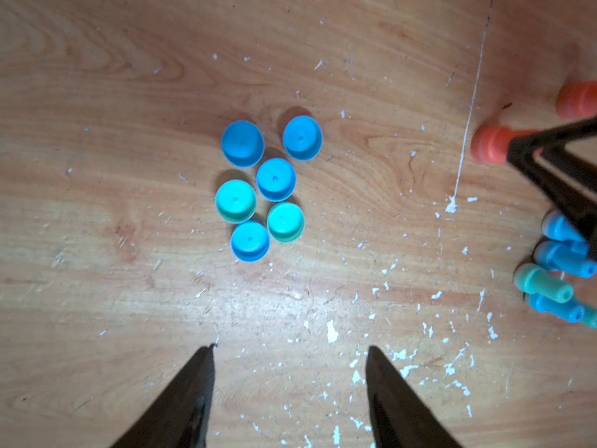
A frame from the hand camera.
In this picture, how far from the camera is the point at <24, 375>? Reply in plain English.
Seen from the camera, the point at <24, 375> lies at a depth of 157mm.

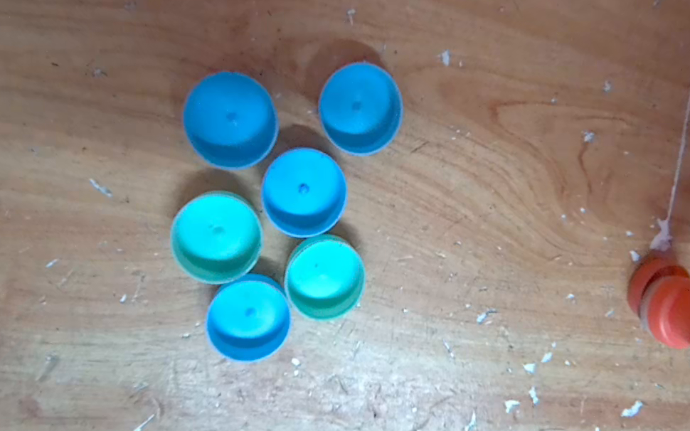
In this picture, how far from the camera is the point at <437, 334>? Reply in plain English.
Seen from the camera, the point at <437, 334> lies at a depth of 181mm.

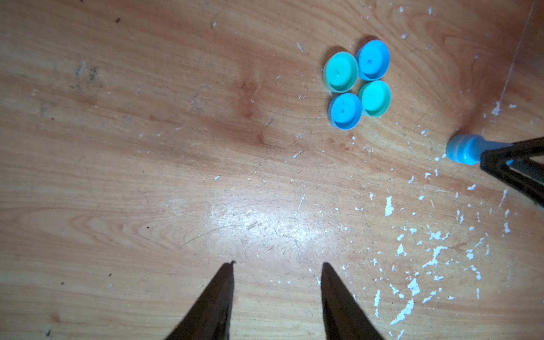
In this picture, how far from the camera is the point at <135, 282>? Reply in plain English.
Seen from the camera, the point at <135, 282> lies at a depth of 156mm.

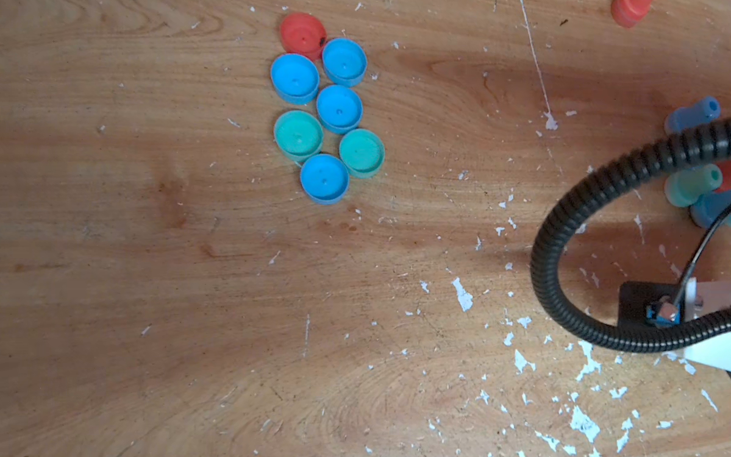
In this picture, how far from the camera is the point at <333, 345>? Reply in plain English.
Seen from the camera, the point at <333, 345> lies at a depth of 229mm.

